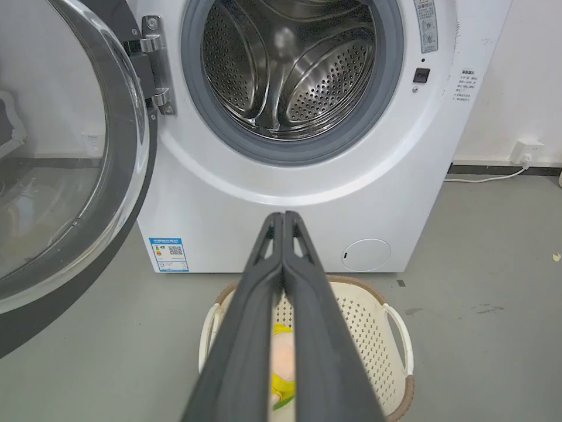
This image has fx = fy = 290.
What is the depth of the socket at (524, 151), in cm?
107.6
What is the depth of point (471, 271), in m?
0.76
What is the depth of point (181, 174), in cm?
51.9
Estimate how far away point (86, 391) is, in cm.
49.4
